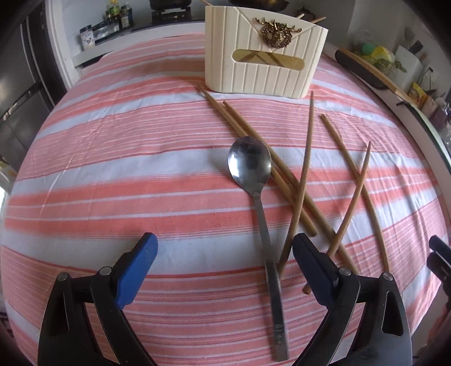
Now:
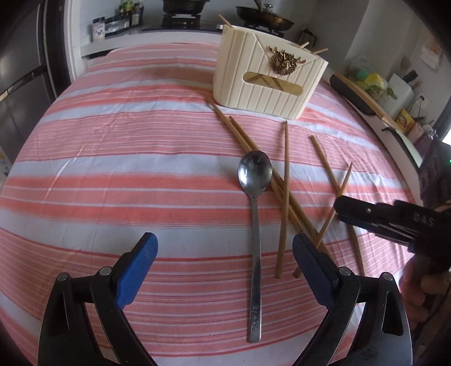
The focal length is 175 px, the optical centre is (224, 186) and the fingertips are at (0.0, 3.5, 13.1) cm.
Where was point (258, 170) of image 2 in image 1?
[251, 160]
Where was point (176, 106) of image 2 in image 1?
[164, 100]
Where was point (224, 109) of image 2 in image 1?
[217, 95]
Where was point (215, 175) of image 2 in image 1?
[207, 172]
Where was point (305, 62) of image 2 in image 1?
[301, 31]
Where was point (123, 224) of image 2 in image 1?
[109, 238]
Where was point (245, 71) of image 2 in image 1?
[234, 50]
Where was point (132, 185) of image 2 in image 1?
[115, 194]
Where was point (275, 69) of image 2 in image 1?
[268, 43]
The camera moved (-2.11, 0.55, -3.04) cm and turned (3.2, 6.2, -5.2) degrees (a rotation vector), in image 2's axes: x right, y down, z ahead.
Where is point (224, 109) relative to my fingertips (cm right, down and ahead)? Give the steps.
In image 1: (217, 95)
Lens distortion: significant, but it mostly cancels in the depth
Without the rotation = (217, 95) rotated by (-3.2, -6.2, 5.2) degrees = (206, 105)
Parallax in x = 206 - 224 = -18 px
Pixels from centre = 206 - 224 = -18 px
Depth = (focal length * move right - pixels from centre * move ahead) / parallax = (175 * (-2.11) - (-18) * (-3.04)) / (-18) = (-369.25 - 54.72) / (-18) = -423.97 / (-18) = 23.6 cm
Right of the camera ≈ 0.0 cm
Down from the camera ≈ -11.2 cm
Offset = (right, down, depth) - fingertips = (0.0, -11.2, 23.6) - (0.0, 3.5, 13.1) = (0.0, -14.7, 10.5) cm
Between the fingers? no
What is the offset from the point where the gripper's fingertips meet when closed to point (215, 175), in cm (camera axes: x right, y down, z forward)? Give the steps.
In image 1: (207, 172)
Lens distortion: small
Without the rotation = (207, 172) rotated by (-3.2, -6.2, 5.2) degrees = (189, 179)
Parallax in x = 189 - 215 = -26 px
Pixels from centre = 189 - 224 = -35 px
Depth = (focal length * move right - pixels from centre * move ahead) / parallax = (175 * (-2.11) - (-35) * (-3.04)) / (-26) = (-369.25 - 106.4) / (-26) = -475.65 / (-26) = 18.3 cm
Right of the camera = (x - centre x) * depth / focal length = (215 - 224) * 18.3 / 175 = -0.9 cm
Down from the camera = (y - centre y) * depth / focal length = (175 - 186) * 18.3 / 175 = -1.2 cm
Offset = (right, down, depth) - fingertips = (-0.9, -1.2, 18.3) - (0.0, 3.5, 13.1) = (-0.9, -4.7, 5.2) cm
Between the fingers? no
